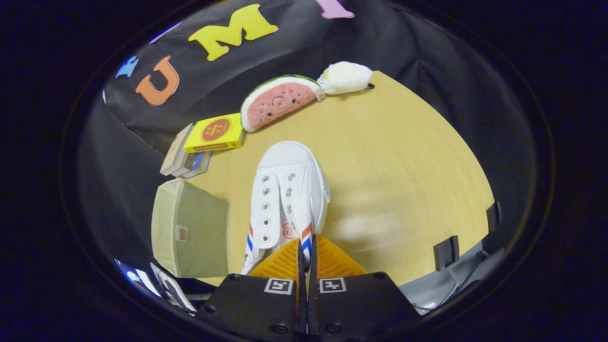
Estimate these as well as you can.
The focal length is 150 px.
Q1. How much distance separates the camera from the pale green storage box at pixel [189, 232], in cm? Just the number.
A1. 24.7

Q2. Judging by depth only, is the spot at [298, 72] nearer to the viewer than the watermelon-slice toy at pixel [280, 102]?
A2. no

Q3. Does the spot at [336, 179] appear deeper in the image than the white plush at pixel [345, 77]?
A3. no

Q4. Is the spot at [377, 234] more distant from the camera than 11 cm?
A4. yes

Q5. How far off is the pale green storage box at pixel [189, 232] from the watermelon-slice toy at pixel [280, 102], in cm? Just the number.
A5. 49.4

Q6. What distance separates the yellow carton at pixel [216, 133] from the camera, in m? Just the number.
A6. 0.484

